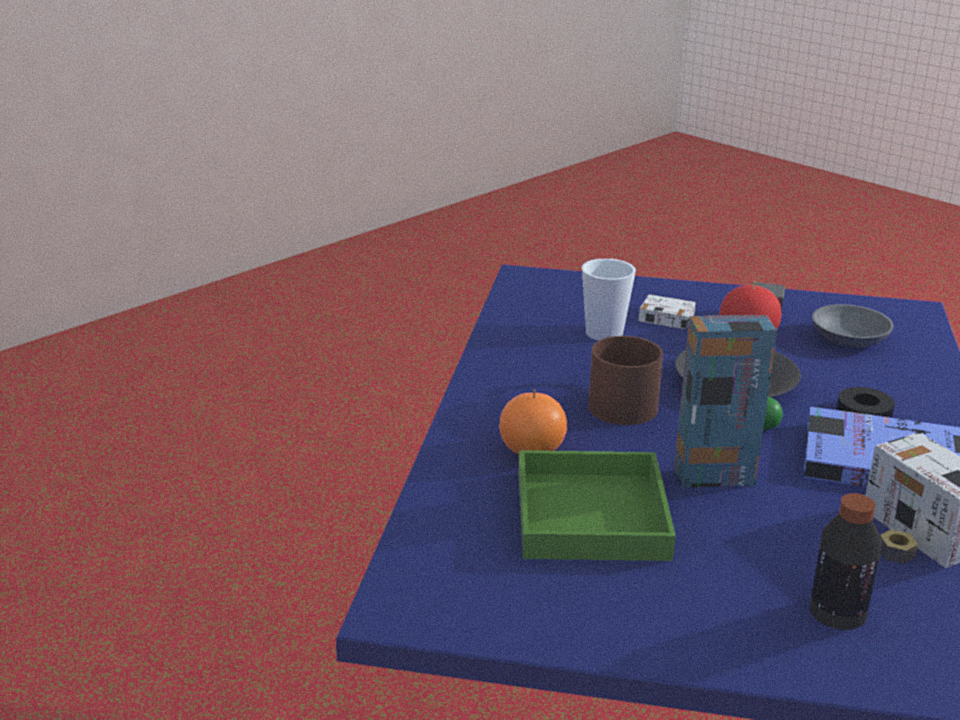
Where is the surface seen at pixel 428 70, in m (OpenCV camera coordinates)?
(-0.176, -0.990, 4.208)

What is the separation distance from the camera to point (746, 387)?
1.305 m

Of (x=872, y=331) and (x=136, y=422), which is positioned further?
(x=136, y=422)

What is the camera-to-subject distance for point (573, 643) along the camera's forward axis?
3.683 feet

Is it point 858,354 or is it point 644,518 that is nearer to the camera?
point 644,518

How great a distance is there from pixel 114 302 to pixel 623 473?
2573 millimetres

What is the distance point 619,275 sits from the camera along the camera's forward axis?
1693mm

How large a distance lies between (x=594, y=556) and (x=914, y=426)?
1.512 feet

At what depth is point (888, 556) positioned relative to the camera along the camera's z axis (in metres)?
1.242

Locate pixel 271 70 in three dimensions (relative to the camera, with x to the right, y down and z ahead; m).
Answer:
(-0.634, -0.880, 3.740)

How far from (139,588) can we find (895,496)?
1.665m

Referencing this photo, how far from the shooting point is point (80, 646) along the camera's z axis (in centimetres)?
231.3

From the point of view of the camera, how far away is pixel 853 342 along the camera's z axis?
1648 millimetres

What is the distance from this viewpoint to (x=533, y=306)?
1782 mm

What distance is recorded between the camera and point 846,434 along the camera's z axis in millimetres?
1422

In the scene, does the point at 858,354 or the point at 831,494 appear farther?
the point at 858,354

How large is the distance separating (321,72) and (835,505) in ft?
9.513

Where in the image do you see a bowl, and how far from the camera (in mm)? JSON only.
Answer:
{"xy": [852, 325], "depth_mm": 1725}
